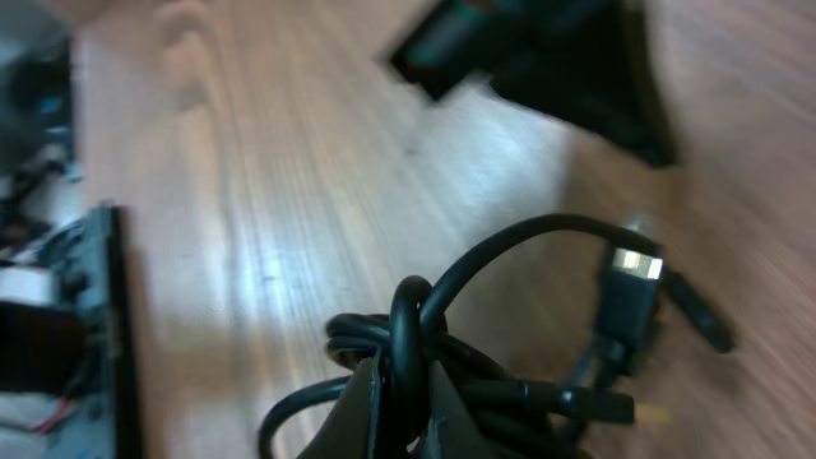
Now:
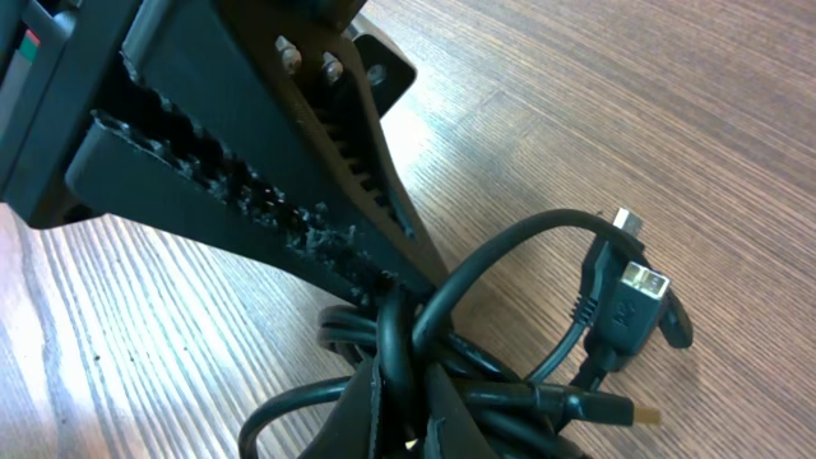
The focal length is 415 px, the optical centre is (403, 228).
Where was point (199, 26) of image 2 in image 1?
moved
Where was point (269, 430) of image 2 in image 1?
hidden
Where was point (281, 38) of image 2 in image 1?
moved
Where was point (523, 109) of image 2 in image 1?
[766, 103]
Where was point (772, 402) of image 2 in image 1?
out of view
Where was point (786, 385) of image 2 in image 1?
out of view
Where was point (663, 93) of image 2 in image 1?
out of view
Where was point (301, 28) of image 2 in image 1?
moved
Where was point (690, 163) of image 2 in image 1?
out of view
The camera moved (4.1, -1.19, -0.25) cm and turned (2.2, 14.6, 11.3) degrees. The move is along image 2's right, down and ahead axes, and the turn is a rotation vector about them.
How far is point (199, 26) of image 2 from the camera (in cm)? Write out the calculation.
Match in image 1: it moved, so can't triangulate
Depth by eye ≈ 6.8 cm
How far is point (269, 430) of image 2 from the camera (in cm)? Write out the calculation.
Match in image 1: hidden, so can't triangulate
Depth by eye ≈ 23.3 cm
